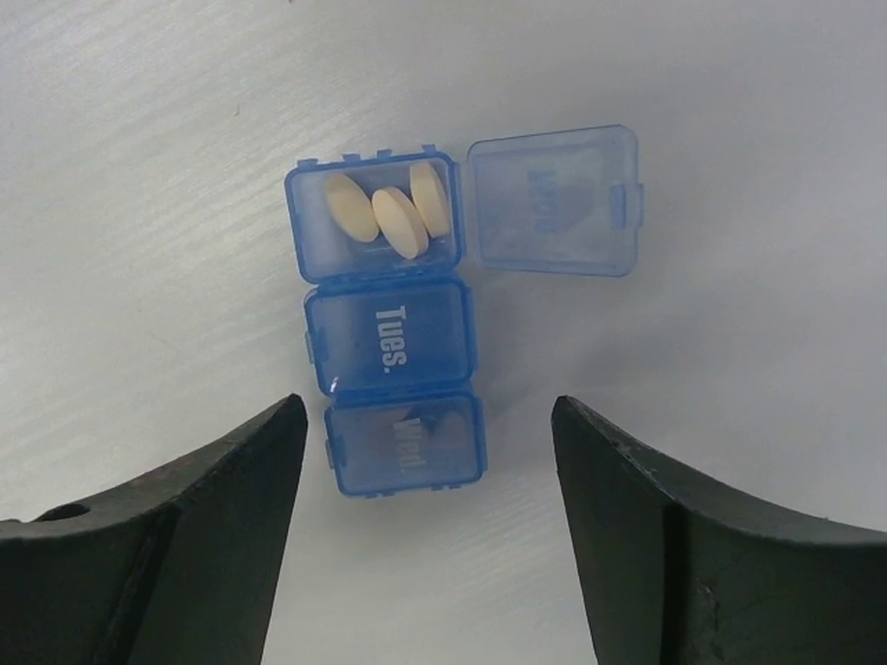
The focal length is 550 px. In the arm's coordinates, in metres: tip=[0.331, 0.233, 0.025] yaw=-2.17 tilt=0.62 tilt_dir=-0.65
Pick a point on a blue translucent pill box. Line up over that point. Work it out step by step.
Blue translucent pill box: at (390, 421)
Spot straight below the gripper: (429, 410)
Gap right in the picture: about -0.011 m
Gap up in the picture: about 0.001 m
Picture right, in the arm's axes = (cos(yaw), sin(yaw)) = (cos(-2.17), sin(-2.17)) = (-0.564, -0.826)
Picture up, in the arm's axes = (-sin(yaw), cos(yaw)) = (0.826, -0.564)
Move = gap right * picture right + gap up * picture up = -0.011 * (-0.564, -0.826) + 0.001 * (0.826, -0.564) = (0.007, 0.009) m
Target = tip + move = (0.331, 0.233) + (0.007, 0.009) = (0.338, 0.242) m
Distance to move = sqrt(0.007^2 + 0.009^2) = 0.011 m
Lined up to begin with (within 0.02 m)? 0.011 < 0.02, so yes
